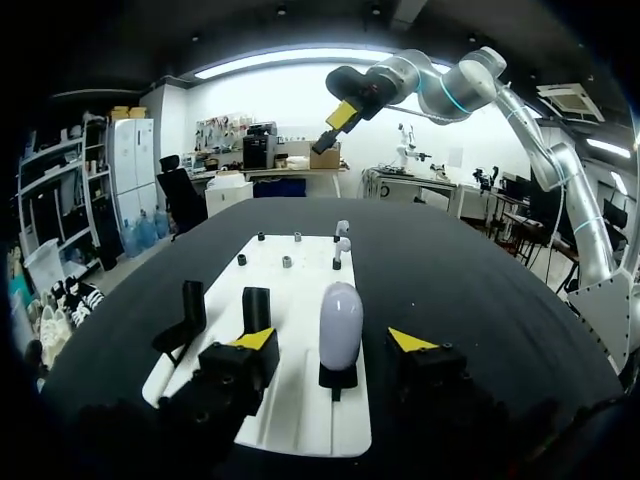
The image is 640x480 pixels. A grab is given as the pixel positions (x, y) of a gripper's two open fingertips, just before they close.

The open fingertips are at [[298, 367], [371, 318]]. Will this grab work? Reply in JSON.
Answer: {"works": true}

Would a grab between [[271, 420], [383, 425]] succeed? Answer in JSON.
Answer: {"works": false, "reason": "misses"}

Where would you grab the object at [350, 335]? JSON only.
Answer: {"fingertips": [[299, 344], [378, 347]]}

